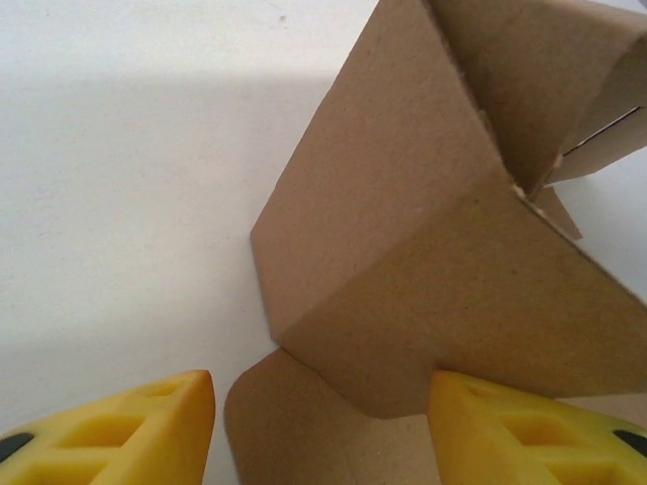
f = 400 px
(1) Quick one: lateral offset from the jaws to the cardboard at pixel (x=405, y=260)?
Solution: 1.4 cm right
